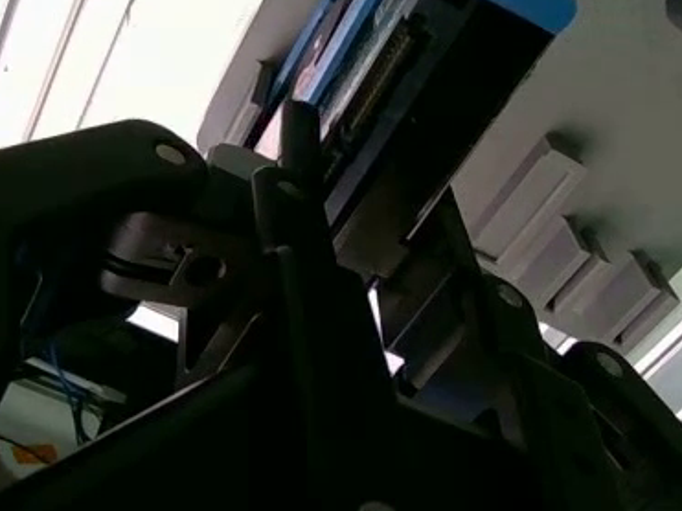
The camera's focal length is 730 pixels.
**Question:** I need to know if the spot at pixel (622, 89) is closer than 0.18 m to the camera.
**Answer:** No.

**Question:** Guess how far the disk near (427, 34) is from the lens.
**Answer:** Approx. 0.121 m.

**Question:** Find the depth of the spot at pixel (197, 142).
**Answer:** Approx. 0.284 m.

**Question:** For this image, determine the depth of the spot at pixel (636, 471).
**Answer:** Approx. 0.107 m.

